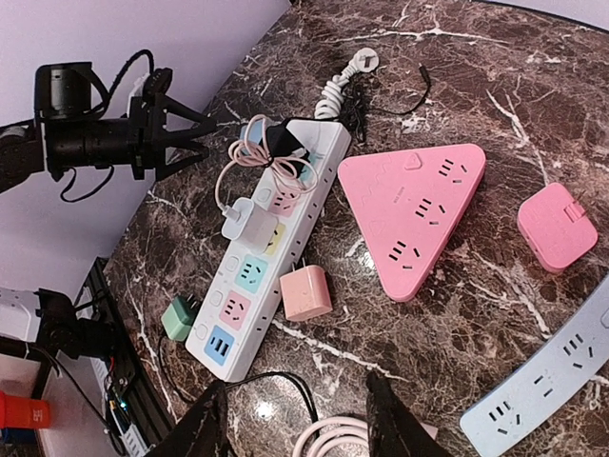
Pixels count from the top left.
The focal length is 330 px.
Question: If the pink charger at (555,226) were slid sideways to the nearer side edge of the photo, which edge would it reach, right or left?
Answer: Right.

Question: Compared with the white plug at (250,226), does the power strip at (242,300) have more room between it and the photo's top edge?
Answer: Yes.

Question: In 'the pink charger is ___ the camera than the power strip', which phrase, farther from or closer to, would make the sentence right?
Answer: Closer to.

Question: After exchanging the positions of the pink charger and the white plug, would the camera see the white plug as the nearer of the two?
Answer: Yes.

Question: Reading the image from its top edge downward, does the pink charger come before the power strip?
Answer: Yes.

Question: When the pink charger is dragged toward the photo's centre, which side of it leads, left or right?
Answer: Left.

